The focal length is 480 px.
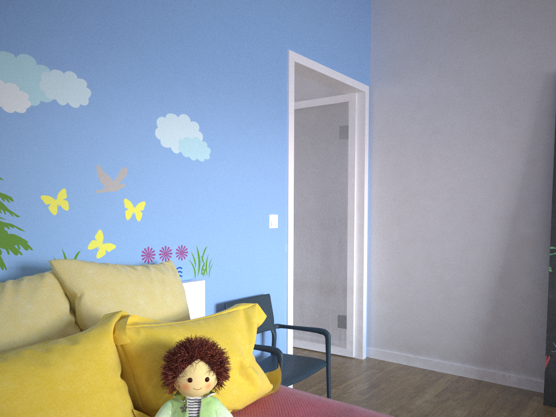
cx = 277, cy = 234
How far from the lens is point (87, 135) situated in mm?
1911

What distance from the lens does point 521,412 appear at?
275 cm

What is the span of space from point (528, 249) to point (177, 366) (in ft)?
8.59

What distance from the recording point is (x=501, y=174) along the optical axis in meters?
3.19

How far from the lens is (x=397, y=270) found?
366cm

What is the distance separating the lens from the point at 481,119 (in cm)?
326

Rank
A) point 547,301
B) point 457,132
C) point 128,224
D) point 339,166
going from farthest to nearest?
1. point 339,166
2. point 457,132
3. point 547,301
4. point 128,224

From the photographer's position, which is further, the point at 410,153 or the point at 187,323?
the point at 410,153

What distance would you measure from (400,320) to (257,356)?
1377mm

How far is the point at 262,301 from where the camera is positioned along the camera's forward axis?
271 centimetres

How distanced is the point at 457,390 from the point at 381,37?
2.61 meters

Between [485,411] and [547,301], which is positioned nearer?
[485,411]

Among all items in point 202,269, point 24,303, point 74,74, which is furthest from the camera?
point 202,269

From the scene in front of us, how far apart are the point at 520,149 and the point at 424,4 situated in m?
1.28

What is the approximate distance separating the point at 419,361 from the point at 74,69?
2959 mm

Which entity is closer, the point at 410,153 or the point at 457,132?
the point at 457,132

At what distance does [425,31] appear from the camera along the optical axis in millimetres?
3476

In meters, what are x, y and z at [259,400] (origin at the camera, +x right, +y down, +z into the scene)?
(-0.07, 0.58, 1.69)

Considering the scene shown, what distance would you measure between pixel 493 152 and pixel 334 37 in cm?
134

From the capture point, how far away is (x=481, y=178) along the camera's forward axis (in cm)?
327

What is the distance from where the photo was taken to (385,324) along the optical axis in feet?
12.3

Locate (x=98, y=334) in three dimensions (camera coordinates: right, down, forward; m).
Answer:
(-0.50, 0.28, 1.33)

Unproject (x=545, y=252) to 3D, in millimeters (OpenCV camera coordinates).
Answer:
(1693, 112, 3038)
